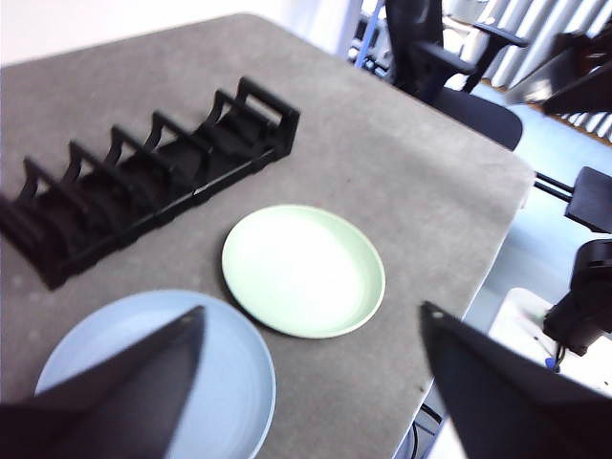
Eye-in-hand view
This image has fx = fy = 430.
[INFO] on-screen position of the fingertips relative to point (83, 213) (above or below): below
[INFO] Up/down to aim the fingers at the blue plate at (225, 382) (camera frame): down
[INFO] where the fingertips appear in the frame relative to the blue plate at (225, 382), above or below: above
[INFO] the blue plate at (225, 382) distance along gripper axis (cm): 22.1
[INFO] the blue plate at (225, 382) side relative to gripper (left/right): left
